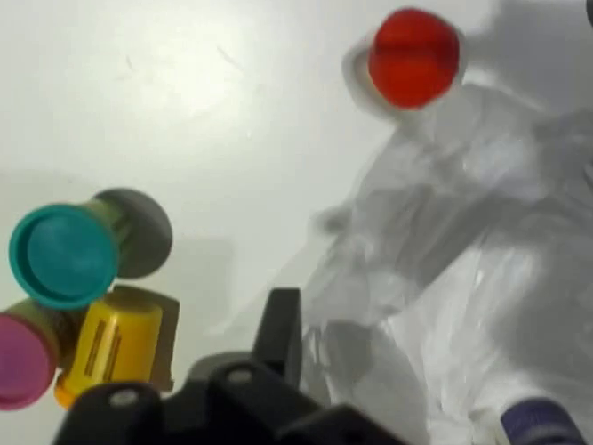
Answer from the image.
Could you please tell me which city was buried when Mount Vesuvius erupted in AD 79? Pompeii was buried by the eruption, along with nearby towns such as Herculaneum.
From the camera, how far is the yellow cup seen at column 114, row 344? 34.9 cm
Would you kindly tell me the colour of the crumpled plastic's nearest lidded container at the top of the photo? Red
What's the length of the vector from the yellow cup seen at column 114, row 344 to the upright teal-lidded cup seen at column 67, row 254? 5.4 cm
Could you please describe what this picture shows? Seen from above, several small containers with colourful lids stand or lie on a white surface beside a crumpled, translucent plastic sheet or bag, with a black gripper at the bottom edge.
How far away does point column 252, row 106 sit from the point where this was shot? 35.4 cm
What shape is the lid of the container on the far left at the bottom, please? Round
